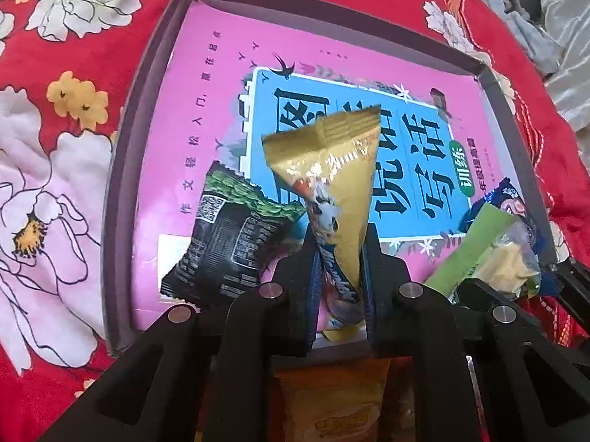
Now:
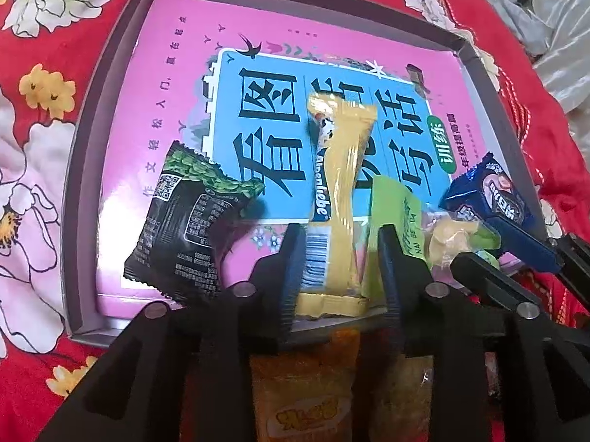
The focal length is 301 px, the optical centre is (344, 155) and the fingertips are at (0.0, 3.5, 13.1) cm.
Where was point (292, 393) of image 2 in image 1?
[331, 403]
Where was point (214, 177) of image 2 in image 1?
[256, 199]
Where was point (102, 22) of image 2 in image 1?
[134, 32]
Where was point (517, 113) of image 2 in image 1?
[531, 137]
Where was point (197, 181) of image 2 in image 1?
[241, 203]
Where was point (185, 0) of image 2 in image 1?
[218, 14]
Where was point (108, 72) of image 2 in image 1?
[144, 85]
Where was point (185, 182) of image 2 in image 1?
[230, 205]
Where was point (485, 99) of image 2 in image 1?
[502, 124]
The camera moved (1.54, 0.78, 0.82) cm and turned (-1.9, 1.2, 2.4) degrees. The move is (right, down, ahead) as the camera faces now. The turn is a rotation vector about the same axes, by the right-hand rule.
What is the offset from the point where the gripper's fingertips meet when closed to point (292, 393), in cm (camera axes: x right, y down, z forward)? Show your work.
In image 1: (331, 403)
Lens distortion: too large to triangulate
Estimated depth: about 8.0 cm
Right of the camera: about -1.8 cm
Down from the camera: about 8.4 cm
From the fingertips = (right, down, depth) - fingertips = (-1.8, 8.4, 8.0) - (0.0, 3.5, 13.1) = (-1.8, 4.9, -5.1) cm
If I closed now, would that point be between the fingertips? no
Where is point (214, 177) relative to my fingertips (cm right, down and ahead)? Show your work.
In image 1: (256, 199)
Lens distortion: too large to triangulate
Estimated depth: about 12.5 cm
Right of the camera: about -5.8 cm
Down from the camera: about 1.0 cm
From the fingertips = (right, down, depth) - fingertips = (-5.8, 1.0, 12.5) - (0.0, 3.5, 13.1) = (-5.8, -2.5, -0.6) cm
If I closed now, would that point be between the fingertips? no
